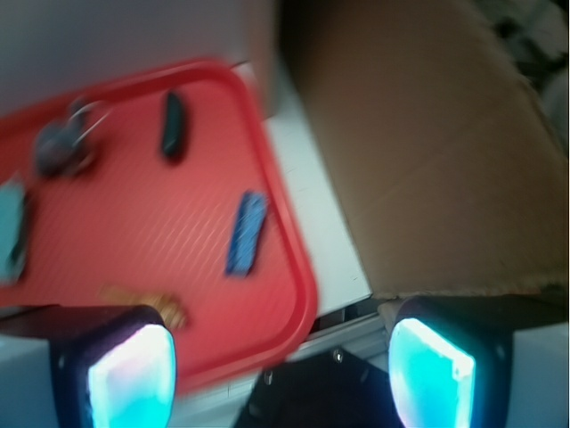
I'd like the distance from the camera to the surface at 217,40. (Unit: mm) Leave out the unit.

307

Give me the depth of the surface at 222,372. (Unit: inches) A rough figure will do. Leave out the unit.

10

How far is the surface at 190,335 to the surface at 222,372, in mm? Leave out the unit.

45

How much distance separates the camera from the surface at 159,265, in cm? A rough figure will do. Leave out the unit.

28

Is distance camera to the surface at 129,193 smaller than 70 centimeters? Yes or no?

yes

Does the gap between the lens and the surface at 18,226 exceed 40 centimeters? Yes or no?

no

